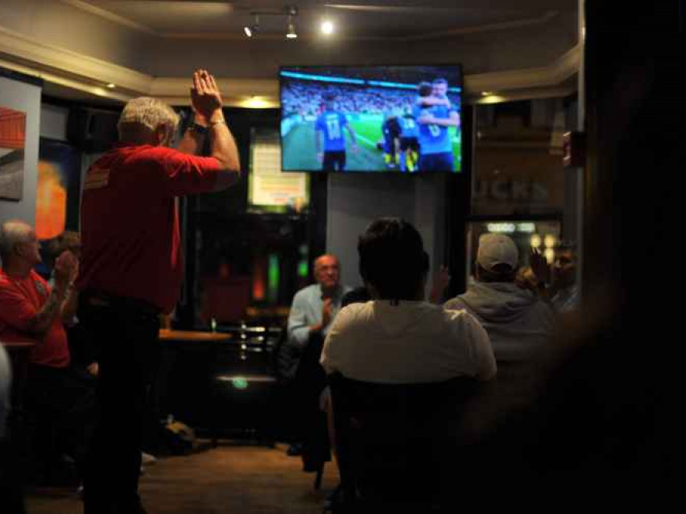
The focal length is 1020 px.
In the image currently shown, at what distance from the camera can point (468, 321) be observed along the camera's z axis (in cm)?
247

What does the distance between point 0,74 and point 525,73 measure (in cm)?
344

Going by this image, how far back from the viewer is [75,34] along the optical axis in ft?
22.6

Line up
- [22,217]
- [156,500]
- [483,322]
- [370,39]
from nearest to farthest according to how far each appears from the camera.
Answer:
1. [483,322]
2. [156,500]
3. [22,217]
4. [370,39]

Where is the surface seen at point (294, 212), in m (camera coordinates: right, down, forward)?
(-0.38, -0.35, 8.01)

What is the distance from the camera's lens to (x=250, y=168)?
26.3 ft

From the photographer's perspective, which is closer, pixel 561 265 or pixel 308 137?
pixel 561 265

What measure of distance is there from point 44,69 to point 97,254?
365 cm

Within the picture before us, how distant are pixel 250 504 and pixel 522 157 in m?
3.46

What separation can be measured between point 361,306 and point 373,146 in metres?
4.84

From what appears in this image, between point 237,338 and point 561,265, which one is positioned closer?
point 561,265

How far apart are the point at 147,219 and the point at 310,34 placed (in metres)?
4.53

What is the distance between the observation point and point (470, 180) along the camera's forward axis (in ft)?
25.0

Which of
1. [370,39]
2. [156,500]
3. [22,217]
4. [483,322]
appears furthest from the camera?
[370,39]

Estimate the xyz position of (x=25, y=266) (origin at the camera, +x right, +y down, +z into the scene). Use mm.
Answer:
(-1726, 50, 5549)

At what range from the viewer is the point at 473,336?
244 cm

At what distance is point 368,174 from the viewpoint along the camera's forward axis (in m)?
7.86

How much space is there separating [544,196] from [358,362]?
5.12 m

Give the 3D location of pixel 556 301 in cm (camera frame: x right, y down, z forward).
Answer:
(101, 21, 484)

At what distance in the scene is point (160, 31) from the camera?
7.70m

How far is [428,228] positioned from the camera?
7.75m

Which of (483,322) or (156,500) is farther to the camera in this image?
(156,500)

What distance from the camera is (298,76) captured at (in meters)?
7.37
